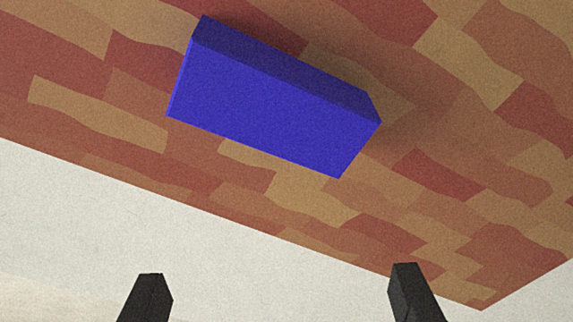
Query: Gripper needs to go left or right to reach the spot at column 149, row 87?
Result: left
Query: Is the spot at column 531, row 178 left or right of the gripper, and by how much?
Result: right 16.0 cm
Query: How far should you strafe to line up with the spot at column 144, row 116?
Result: left 6.9 cm
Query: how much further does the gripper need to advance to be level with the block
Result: approximately 5.7 cm
